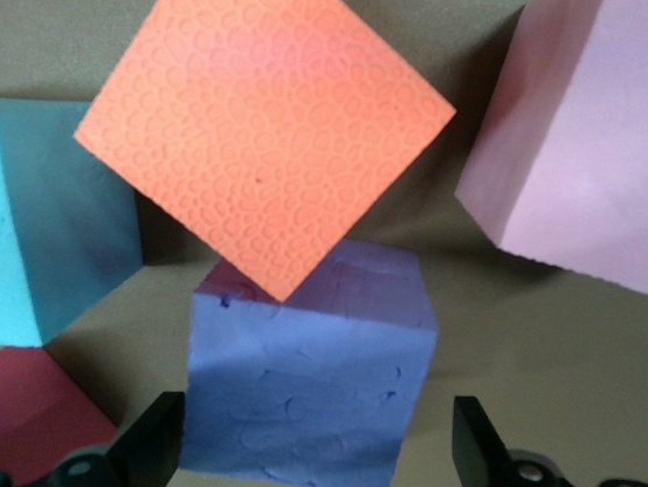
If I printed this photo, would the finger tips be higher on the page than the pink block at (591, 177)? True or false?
false
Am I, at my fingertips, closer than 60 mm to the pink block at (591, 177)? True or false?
false
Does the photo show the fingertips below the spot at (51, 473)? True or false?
false
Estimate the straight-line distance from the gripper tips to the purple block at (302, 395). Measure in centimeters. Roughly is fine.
5 cm
